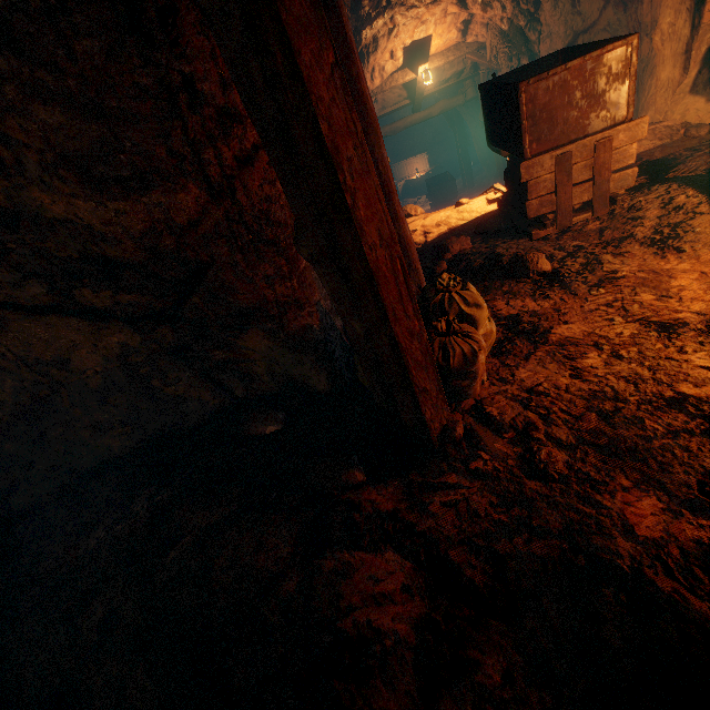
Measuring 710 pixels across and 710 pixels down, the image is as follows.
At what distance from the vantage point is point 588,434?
205cm

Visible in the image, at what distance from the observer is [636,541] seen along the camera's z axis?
155cm

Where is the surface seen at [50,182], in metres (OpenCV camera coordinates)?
(-1.68, -0.95, 1.95)

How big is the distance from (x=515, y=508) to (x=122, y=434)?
3.35m

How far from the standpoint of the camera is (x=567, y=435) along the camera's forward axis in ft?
6.77

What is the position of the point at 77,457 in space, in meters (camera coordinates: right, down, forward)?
(-2.53, 0.93, 3.23)

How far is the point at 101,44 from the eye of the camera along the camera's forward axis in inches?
66.7

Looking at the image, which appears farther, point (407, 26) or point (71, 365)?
point (407, 26)

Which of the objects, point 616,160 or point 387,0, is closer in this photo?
point 616,160

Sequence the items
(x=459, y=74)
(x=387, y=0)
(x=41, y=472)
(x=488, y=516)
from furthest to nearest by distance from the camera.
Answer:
(x=459, y=74) → (x=387, y=0) → (x=41, y=472) → (x=488, y=516)

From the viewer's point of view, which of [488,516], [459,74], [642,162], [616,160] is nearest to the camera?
[488,516]

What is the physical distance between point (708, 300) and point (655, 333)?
519 mm

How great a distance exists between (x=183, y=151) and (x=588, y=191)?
156 inches

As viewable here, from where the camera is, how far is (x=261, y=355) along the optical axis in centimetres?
319

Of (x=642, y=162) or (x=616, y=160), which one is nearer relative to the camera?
(x=616, y=160)

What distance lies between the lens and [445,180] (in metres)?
15.4

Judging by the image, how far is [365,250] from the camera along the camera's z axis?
1528 millimetres

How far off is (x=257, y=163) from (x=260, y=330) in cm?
121

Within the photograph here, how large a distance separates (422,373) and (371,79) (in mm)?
10927

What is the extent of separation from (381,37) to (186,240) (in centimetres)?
929

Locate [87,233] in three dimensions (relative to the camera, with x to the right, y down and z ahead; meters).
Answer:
(-1.63, -0.74, 2.16)

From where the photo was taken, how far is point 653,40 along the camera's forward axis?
15.4 ft

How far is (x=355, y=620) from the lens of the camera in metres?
1.70
